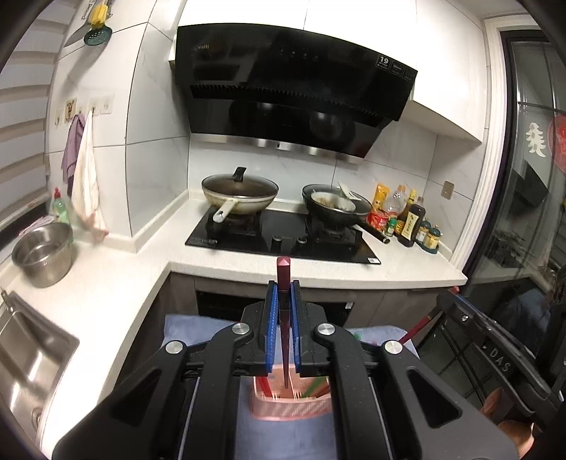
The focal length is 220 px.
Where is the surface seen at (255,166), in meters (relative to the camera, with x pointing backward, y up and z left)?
(-1.096, 0.332, 0.144)

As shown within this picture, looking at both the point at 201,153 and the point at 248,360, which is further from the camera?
the point at 201,153

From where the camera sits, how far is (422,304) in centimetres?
83.5

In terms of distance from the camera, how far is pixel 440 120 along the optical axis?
705mm

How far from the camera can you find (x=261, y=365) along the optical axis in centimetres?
6.8

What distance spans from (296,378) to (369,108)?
2.854ft

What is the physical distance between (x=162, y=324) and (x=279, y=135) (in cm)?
92.5

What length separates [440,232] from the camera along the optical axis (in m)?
1.034

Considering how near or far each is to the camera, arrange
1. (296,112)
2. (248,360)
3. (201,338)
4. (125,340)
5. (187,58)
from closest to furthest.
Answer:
(248,360), (125,340), (201,338), (187,58), (296,112)

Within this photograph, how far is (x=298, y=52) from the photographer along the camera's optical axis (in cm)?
54.8

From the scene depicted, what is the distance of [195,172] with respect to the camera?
108.8cm

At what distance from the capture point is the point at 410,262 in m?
0.875

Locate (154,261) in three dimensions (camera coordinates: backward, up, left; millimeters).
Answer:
(-599, -100, 410)

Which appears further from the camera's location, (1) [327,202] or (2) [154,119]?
(1) [327,202]

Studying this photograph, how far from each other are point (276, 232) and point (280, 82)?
1.957 ft

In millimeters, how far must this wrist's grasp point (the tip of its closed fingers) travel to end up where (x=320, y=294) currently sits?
643

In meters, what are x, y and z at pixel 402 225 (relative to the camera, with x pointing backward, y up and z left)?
(-1.055, 0.021, -0.641)

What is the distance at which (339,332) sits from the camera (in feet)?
0.265

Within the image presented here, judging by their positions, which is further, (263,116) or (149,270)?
(263,116)

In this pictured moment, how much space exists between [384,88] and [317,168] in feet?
1.884

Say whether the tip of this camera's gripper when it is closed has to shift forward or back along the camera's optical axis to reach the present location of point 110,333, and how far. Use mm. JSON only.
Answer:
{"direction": "forward", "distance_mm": 199}

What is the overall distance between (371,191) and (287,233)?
61.2cm

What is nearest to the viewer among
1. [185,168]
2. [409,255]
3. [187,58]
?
[187,58]

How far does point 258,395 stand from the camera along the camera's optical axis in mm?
251

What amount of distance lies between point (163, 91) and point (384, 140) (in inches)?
44.05

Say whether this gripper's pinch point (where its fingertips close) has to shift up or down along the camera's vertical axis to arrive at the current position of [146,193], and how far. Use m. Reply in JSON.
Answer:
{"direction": "up", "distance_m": 0.166}

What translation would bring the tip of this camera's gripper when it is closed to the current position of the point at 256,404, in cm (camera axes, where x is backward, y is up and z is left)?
(-13.6, -24.7, 4.3)
